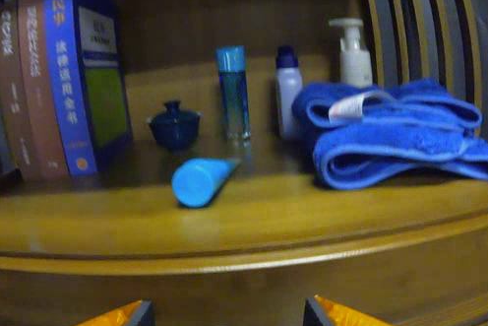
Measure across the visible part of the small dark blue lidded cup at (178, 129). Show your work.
True size ~ 6.5 cm
Opposite edges: (155, 114), (196, 141)
Size in the image = sqrt((196 - 155)**2 + (141 - 114)**2) = 49 px
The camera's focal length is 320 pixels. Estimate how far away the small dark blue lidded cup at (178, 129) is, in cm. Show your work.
Depth = focal length * true size / size in the image = 320 * 6.5 / 49 = 42.4 cm
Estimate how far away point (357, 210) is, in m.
0.193
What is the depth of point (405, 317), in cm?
16.2
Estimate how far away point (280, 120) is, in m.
0.417
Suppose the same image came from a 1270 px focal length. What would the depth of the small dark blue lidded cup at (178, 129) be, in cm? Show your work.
Depth = focal length * true size / size in the image = 1270 * 6.5 / 49 = 168.5 cm
